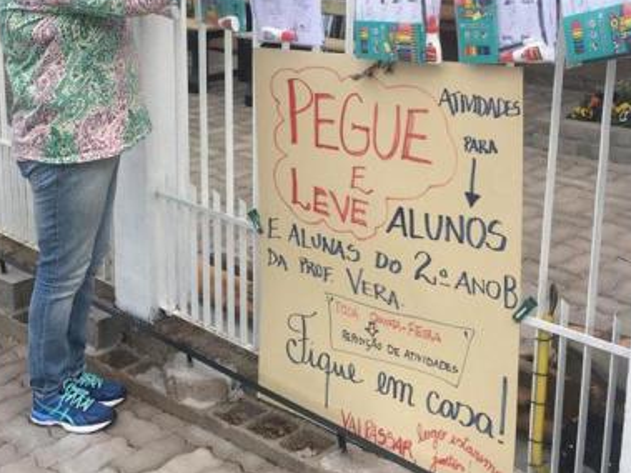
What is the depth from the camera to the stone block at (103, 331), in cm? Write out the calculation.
Edges: (98, 308), (99, 354)
Physical span across the line of sight ~ 18.2 cm
Span in the image = sqrt((99 - 98)**2 + (354 - 308)**2) = 46 px
Focal length ~ 950 px
Distance from the camera = focal length * physical span / span in the image = 950 * 18.2 / 46 = 375.9 cm
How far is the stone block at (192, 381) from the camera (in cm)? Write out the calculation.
Edges: (163, 367), (227, 400)
Physical span across the line of sight ~ 25.5 cm
Span in the image = sqrt((227 - 163)**2 + (400 - 367)**2) = 72 px
Distance from the camera = focal length * physical span / span in the image = 950 * 25.5 / 72 = 336.5 cm
